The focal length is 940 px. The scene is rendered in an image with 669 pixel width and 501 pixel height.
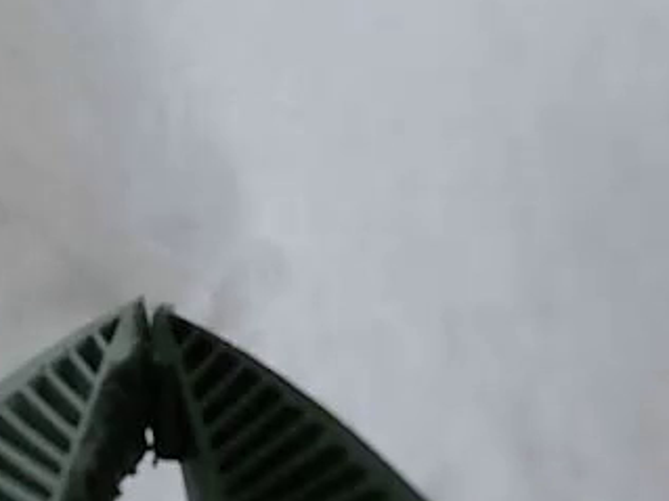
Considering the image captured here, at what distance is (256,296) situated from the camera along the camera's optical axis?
0.127 m

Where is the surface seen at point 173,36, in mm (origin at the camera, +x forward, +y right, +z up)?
(115, -20, 27)

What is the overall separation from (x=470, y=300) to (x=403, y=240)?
0.041 ft

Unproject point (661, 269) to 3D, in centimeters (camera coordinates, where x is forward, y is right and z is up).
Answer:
(13.4, 4.3, -0.2)

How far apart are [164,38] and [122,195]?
0.070 feet

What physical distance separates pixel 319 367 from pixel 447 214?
27 mm

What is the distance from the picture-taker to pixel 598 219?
130 millimetres

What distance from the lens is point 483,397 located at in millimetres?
136

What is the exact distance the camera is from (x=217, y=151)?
0.395 feet

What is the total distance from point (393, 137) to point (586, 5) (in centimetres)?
2.8

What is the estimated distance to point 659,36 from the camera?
0.405ft

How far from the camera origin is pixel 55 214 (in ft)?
0.394

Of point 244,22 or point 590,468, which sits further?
point 590,468

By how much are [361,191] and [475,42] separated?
0.023 m

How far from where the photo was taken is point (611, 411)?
139mm

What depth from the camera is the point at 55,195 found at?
0.392ft

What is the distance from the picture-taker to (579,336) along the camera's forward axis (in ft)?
0.443

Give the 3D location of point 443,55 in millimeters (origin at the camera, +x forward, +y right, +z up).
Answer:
(120, 14, 25)
